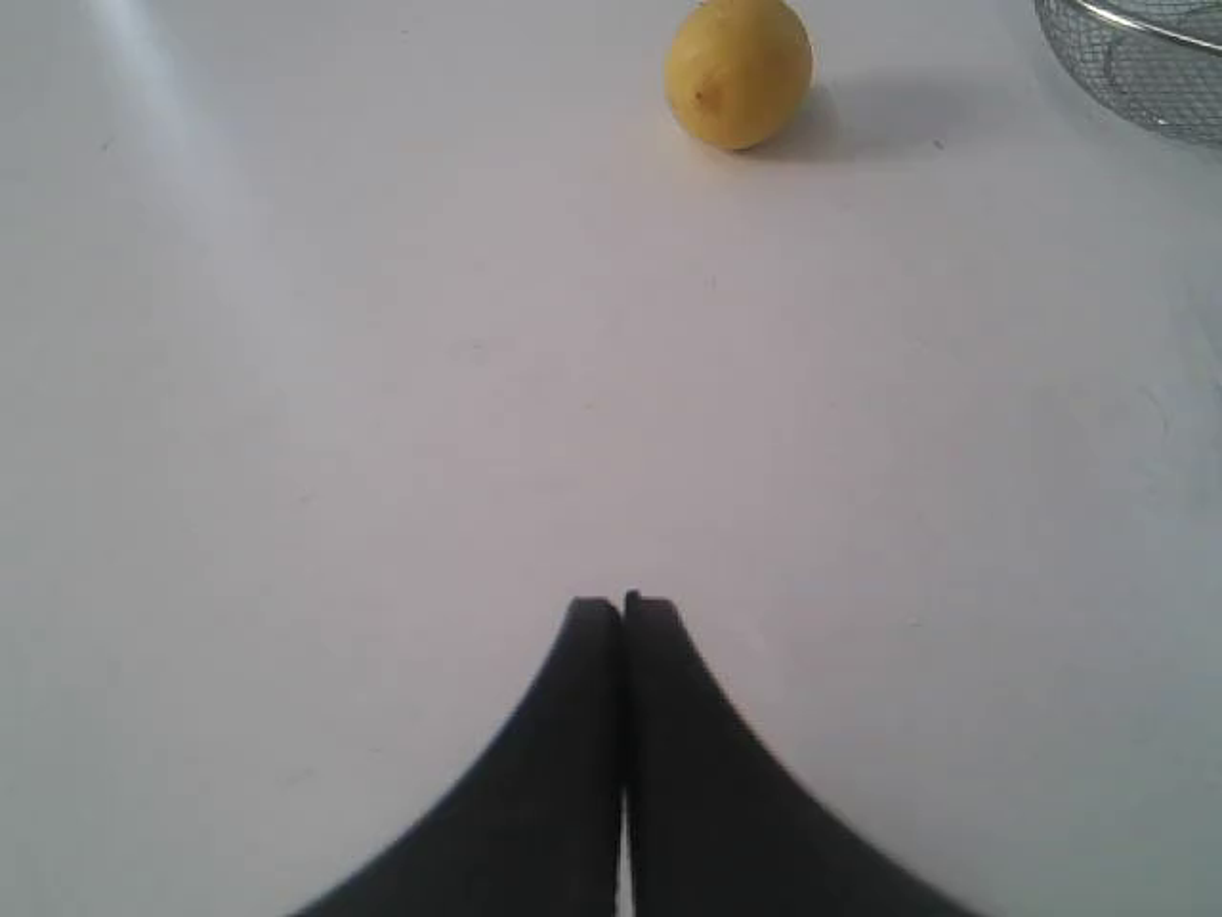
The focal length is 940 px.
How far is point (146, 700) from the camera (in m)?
0.244
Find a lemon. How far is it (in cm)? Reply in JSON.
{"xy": [739, 71], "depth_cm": 34.9}
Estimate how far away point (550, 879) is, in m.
0.062
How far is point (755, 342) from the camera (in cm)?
31.6
